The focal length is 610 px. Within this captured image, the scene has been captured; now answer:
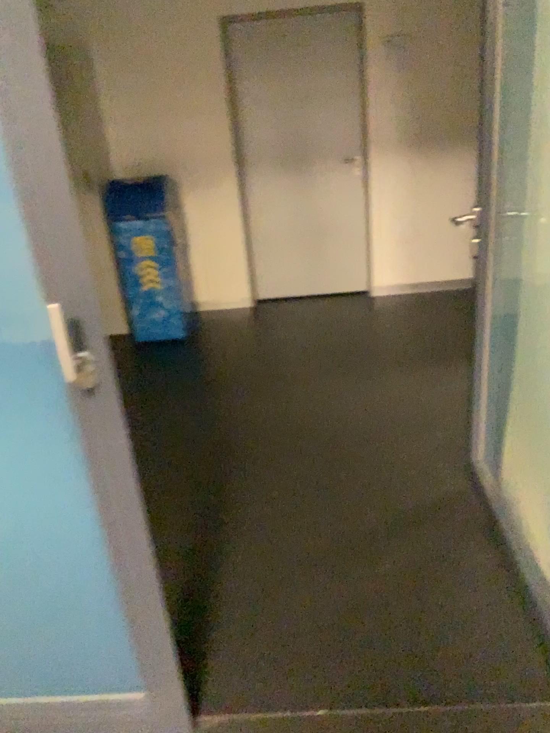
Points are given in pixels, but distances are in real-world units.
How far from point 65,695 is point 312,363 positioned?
2429 millimetres

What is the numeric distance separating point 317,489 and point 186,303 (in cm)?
273

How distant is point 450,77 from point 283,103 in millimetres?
1163

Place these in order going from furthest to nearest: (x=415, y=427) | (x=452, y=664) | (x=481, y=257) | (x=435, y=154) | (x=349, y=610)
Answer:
(x=435, y=154) > (x=415, y=427) > (x=481, y=257) > (x=349, y=610) > (x=452, y=664)

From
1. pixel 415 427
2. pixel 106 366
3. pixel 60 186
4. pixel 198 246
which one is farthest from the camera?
pixel 198 246

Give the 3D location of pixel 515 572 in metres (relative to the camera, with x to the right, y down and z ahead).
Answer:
(0.76, 0.68, 1.94)

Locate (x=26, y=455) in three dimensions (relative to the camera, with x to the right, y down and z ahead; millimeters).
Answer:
(-519, 203, 1283)

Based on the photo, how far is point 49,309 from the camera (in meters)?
1.03

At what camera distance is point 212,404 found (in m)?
3.32

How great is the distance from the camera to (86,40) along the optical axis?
4066 millimetres

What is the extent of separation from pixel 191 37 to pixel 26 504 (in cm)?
383

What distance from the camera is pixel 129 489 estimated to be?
124 centimetres

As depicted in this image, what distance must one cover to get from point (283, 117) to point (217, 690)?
3891mm

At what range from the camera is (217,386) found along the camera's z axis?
11.6ft

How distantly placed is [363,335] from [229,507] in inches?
77.2

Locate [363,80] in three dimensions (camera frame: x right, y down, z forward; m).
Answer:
(0.63, -1.93, 4.26)

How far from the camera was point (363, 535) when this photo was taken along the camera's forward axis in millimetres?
2193

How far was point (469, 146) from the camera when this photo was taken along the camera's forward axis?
4.40 m

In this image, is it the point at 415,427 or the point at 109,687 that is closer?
the point at 109,687

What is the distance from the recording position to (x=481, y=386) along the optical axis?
2.15 metres

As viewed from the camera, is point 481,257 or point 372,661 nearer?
point 372,661

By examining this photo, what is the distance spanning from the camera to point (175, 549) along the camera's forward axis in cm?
220

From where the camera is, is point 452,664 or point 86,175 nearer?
point 452,664
